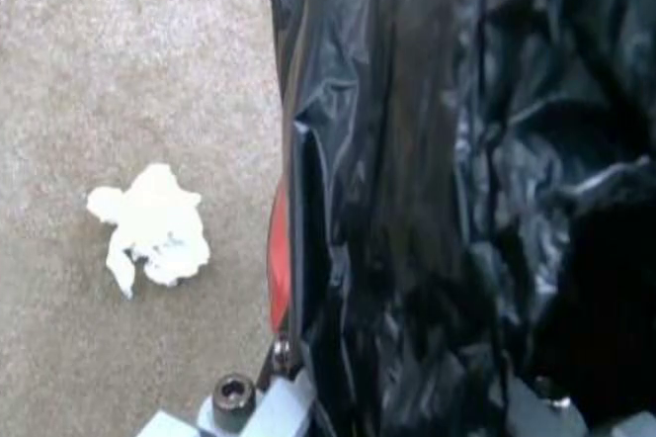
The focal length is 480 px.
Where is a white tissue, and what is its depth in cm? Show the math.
Location: (151, 228)
Opposite edges: (108, 242), (198, 212)
Size in the image = √((198 − 108)² + (242 − 212)²) = 95 px
True size ≈ 7.0 cm
Depth = focal length × true size / size in the image = 480 × 7.0 / 95 = 35.4 cm
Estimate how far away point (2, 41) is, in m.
0.409
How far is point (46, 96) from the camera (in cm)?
40.7
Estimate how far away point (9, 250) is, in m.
0.349
